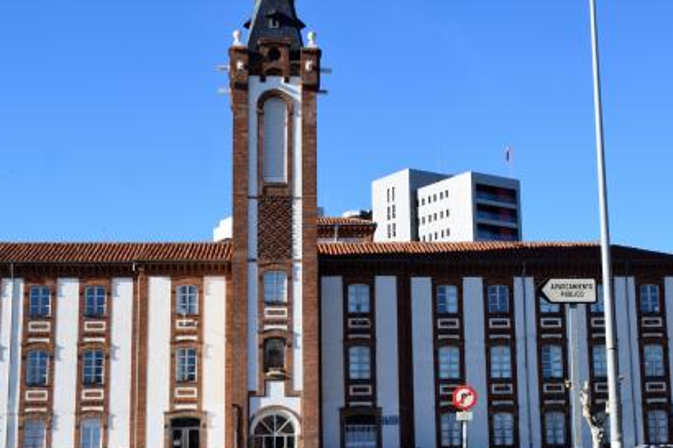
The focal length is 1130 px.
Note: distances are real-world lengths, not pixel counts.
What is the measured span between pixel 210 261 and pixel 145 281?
123 inches

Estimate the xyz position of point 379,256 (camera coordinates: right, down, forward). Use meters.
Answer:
(2.05, 1.54, 53.20)

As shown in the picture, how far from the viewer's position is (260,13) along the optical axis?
182 feet

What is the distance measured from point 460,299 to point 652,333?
9.41 m

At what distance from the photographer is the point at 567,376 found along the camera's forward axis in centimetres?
5359

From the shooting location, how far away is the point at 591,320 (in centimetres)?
5362

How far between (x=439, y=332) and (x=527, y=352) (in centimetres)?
431

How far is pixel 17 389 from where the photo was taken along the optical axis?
51.3 meters

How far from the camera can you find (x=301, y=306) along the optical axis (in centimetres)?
5117

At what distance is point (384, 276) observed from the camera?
53.4 metres

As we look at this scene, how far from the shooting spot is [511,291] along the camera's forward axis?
53.7m

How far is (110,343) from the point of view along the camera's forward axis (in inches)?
2043

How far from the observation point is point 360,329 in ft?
173

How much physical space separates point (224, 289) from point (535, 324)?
14755 mm

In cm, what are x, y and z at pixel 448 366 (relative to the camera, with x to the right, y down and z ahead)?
(524, 666, 5260)

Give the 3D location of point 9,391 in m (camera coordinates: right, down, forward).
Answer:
(-14.65, 7.50, 51.28)

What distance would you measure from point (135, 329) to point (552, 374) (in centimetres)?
1950

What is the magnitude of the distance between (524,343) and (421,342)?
16.1 ft
